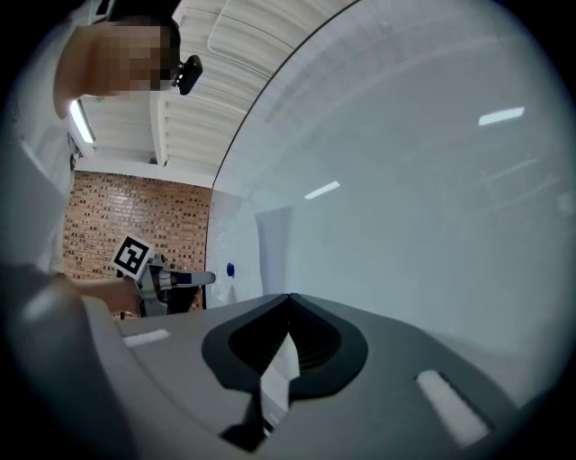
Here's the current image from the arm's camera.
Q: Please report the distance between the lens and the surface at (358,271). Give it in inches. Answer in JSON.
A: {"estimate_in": 2.9}
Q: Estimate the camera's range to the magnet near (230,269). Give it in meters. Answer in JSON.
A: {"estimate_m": 0.252}
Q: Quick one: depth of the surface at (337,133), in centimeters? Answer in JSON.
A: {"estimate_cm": 9.5}
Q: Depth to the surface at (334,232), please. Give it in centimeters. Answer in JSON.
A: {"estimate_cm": 9.1}
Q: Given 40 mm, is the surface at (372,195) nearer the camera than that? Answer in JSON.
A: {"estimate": false}
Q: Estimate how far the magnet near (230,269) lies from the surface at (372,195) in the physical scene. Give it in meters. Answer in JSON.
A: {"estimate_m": 0.264}
